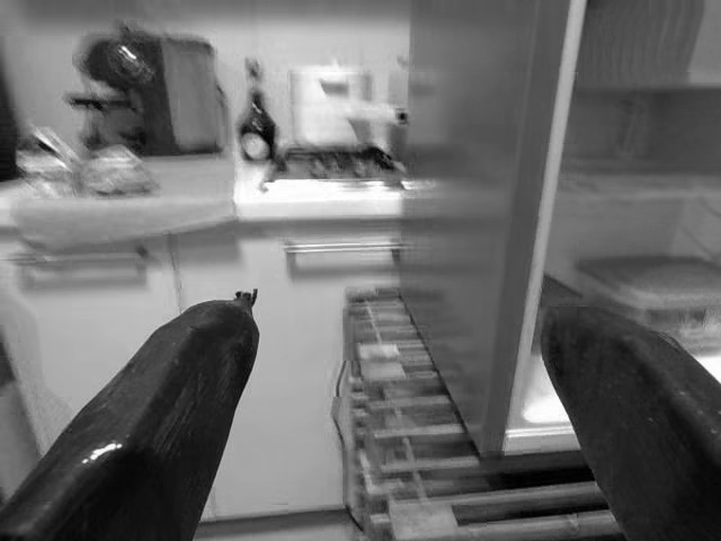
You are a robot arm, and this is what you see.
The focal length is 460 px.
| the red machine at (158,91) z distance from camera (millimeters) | 943 |
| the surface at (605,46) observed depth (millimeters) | 512 |
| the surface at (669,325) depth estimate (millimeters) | 490 |
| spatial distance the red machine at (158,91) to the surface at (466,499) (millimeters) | 945 |
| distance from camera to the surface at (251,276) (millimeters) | 780 |
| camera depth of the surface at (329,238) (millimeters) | 771 |
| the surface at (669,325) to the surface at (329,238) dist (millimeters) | 492 |
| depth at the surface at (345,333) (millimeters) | 837 |
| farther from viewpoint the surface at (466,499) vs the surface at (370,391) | surface at (370,391) |
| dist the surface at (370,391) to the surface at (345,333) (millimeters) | 288 |
